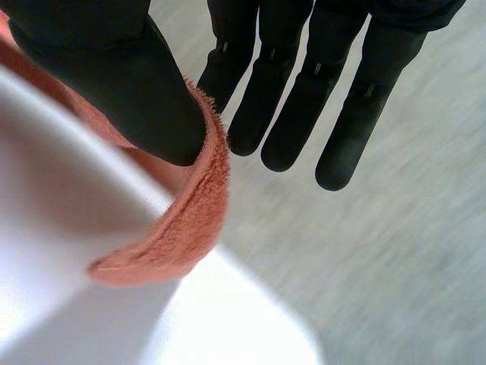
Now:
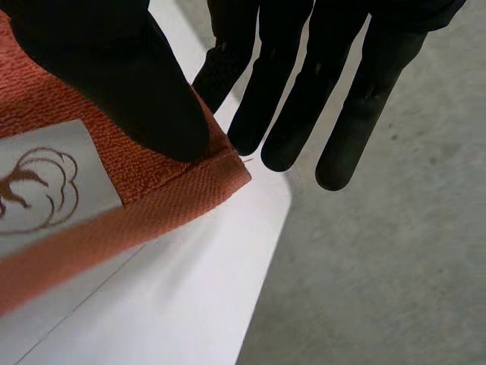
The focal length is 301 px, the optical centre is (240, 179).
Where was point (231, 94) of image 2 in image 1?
[230, 255]
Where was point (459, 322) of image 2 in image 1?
out of view
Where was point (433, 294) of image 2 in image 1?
out of view
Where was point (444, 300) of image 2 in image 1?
out of view
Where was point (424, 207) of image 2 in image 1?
[448, 314]
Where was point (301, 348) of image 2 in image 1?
out of view
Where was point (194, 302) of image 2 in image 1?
out of view
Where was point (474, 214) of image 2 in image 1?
out of view
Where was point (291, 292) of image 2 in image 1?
out of view
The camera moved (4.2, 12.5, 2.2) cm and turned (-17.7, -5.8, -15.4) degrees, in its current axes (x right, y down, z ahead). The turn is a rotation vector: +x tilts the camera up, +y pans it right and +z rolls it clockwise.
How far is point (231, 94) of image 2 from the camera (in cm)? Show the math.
In image 1: (230, 255)
Lens distortion: small
With the camera's turn undone = (230, 255) rotated by (17.7, 5.8, 15.4) degrees = (253, 160)
Shift in y = 160 - 94 = 66 px
Pixels from centre = 160 - 179 = -19 px
Depth = (focal length × move down - pixels from centre × move ahead) / shift = (301 × 12.5 - (-19) × 2.2) / 66 = (3762.5 - (-41.8)) / 66 = 3804.3 / 66 = 57.6 cm
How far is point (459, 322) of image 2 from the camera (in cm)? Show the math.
In image 1: out of view, so can't triangulate
Estimated depth ≈ 61.3 cm
